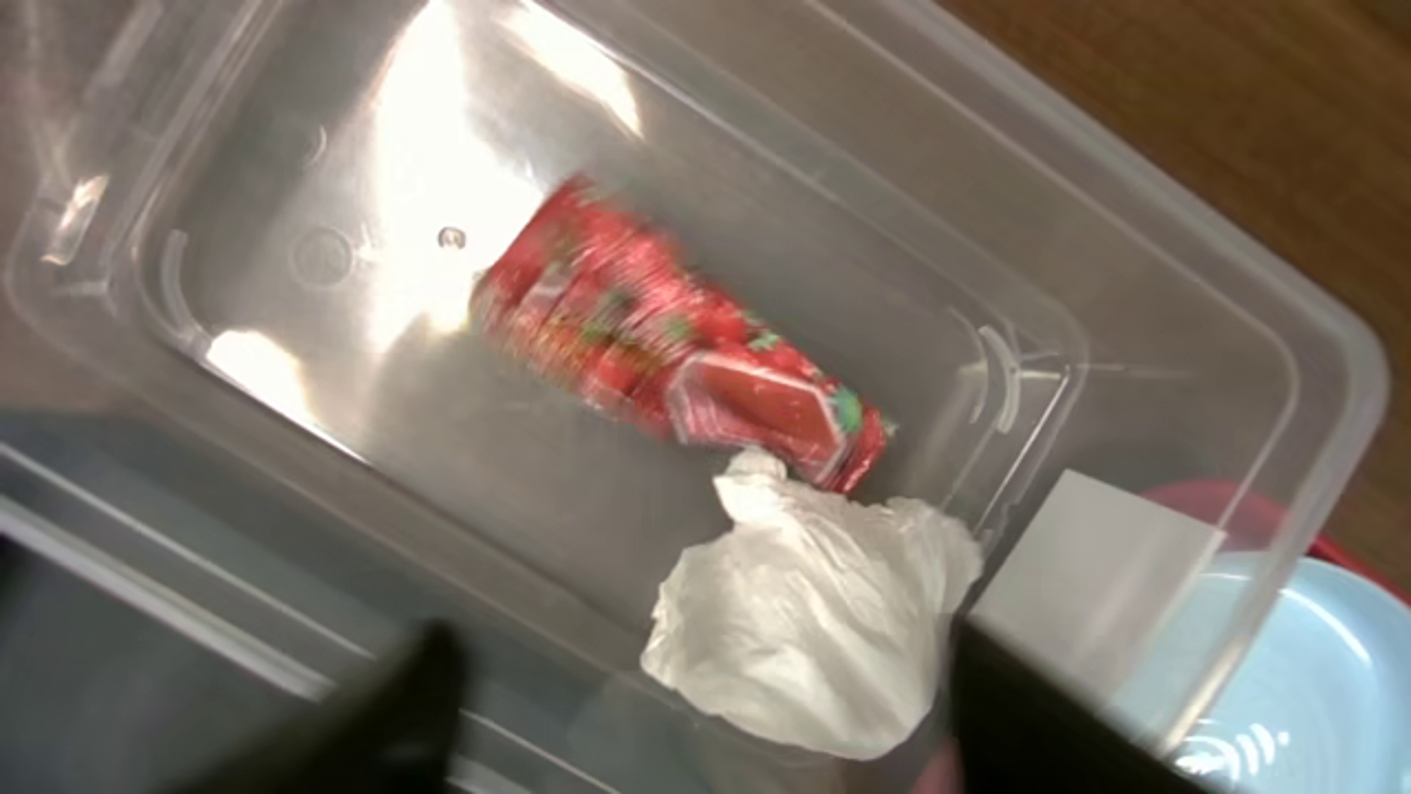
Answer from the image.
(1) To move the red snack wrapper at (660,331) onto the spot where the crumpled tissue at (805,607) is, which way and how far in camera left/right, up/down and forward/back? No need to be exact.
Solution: 43 mm to the right; 80 mm down; 26 mm back
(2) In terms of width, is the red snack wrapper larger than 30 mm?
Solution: yes
